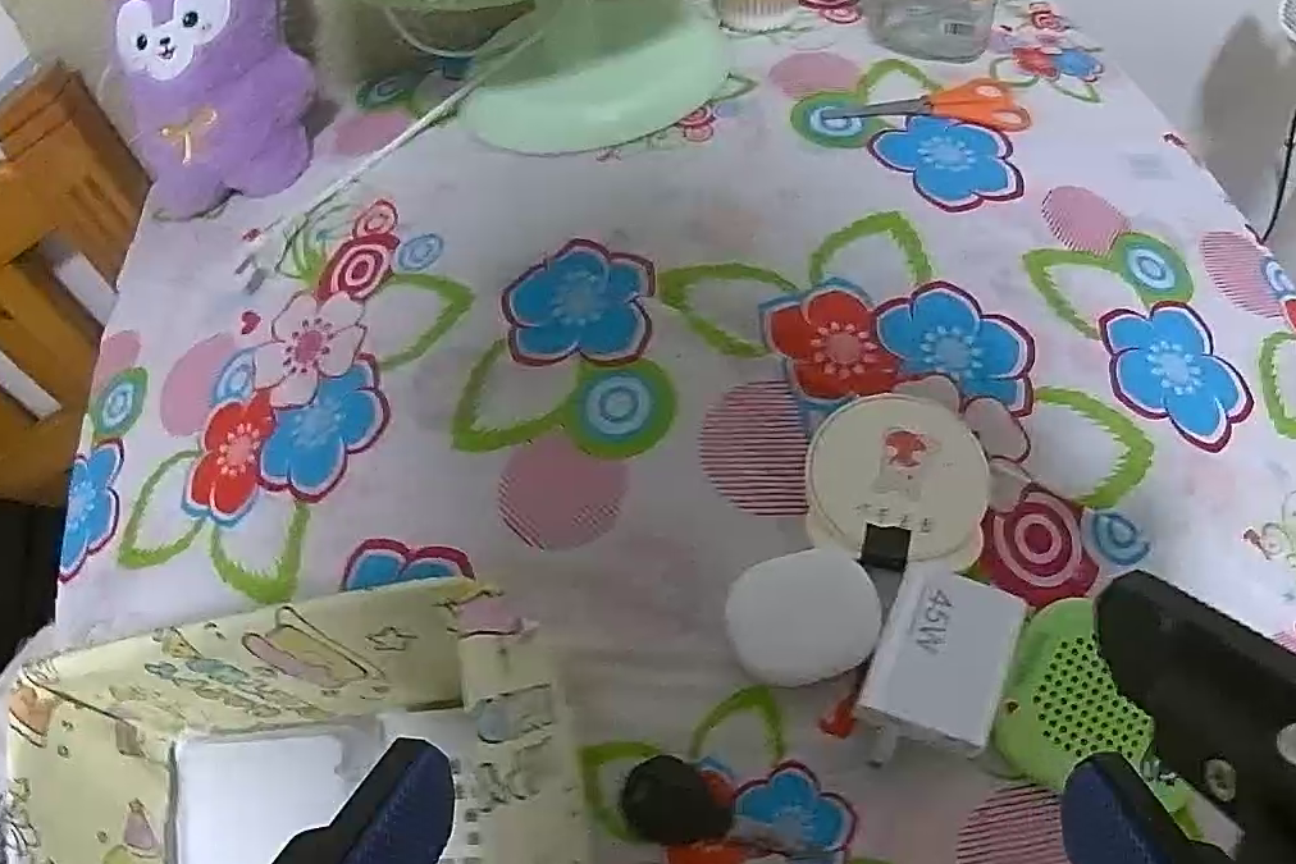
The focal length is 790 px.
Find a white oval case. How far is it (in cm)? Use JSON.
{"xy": [803, 616], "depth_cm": 27.7}
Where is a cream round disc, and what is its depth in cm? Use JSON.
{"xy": [899, 469], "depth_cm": 30.8}
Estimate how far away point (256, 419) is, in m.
0.338
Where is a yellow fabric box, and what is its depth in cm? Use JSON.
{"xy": [502, 699], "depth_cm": 19.1}
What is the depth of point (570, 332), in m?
0.351
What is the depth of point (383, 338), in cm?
35.5
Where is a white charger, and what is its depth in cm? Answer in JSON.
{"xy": [938, 661], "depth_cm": 25.9}
